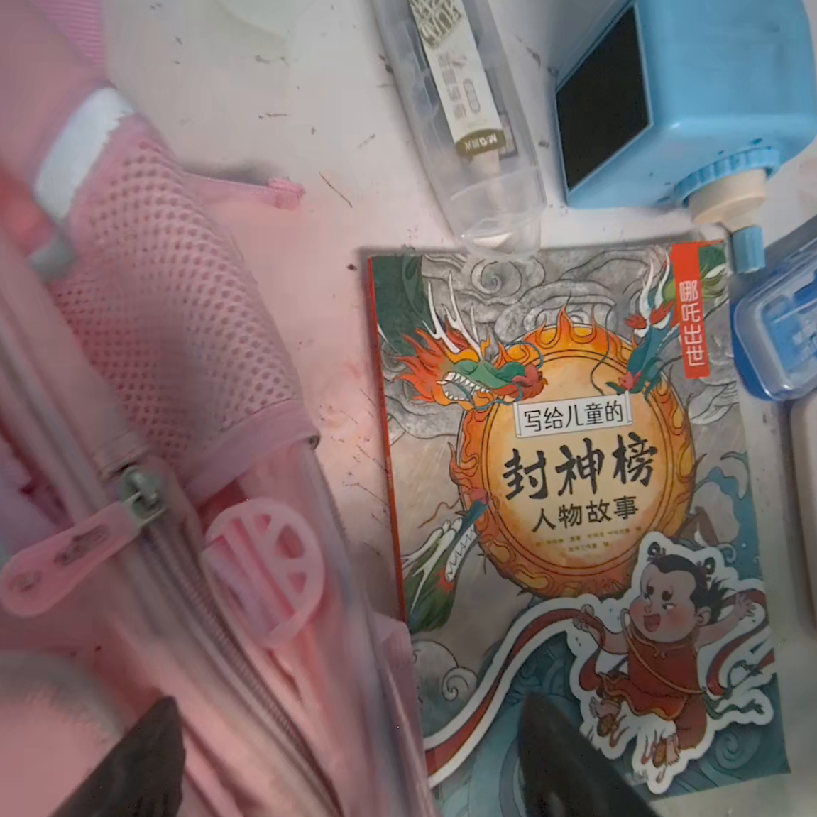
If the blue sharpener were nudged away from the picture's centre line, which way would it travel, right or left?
right
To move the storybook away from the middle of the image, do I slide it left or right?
right
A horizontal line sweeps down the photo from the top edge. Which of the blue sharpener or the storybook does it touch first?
the blue sharpener
